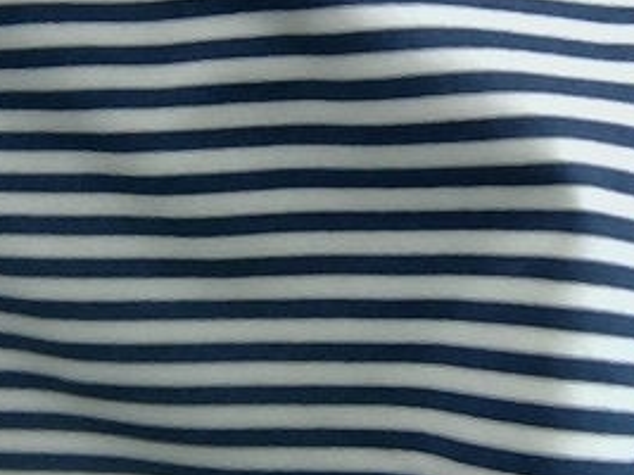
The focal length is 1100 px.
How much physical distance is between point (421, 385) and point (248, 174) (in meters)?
0.044

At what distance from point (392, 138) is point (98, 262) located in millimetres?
52

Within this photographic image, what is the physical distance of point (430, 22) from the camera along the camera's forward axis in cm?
17.3

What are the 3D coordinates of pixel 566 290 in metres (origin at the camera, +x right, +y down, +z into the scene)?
(0.039, 0.008, 0.167)

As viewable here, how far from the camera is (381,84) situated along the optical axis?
174 millimetres

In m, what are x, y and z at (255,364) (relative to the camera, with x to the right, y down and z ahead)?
(-0.010, 0.021, 0.180)

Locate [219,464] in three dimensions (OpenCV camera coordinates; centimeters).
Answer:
(-1.6, 3.7, 18.2)

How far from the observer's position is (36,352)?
0.186m

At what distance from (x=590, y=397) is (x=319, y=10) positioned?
0.074 metres

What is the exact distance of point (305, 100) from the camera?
0.583ft

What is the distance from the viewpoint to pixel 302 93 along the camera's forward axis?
0.583 feet

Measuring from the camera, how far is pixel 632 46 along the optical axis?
178mm

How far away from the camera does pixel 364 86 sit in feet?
0.574

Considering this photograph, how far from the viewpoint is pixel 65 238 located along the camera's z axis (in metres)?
0.183

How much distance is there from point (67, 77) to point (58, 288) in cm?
3.5

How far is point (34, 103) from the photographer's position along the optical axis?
18.4 centimetres

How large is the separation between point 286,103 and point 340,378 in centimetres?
4.5

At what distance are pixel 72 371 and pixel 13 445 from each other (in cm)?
1.7
